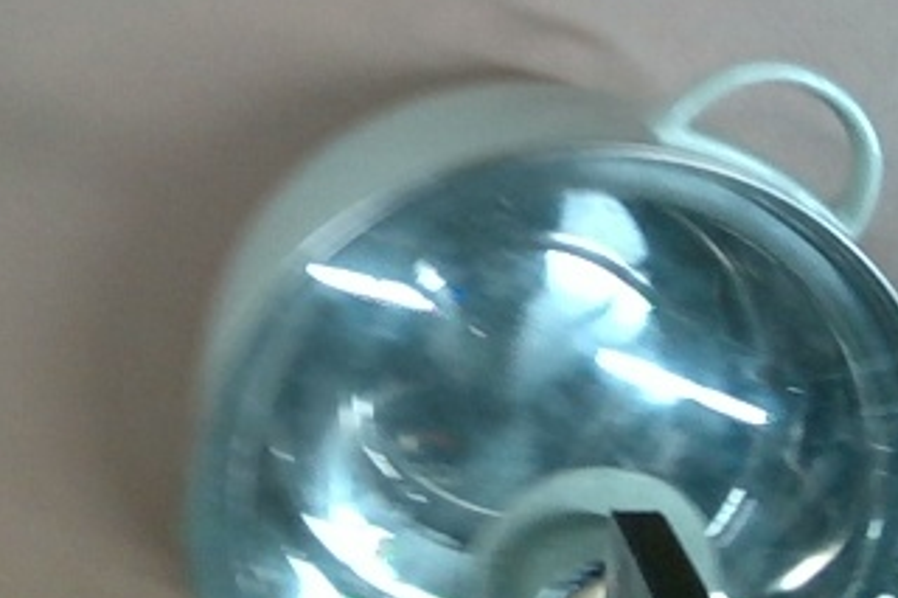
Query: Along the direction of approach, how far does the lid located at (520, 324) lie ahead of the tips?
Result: Close to 25.2 cm.
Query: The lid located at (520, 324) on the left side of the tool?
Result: no
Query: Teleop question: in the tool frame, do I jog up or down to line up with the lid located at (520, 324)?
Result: It's down.
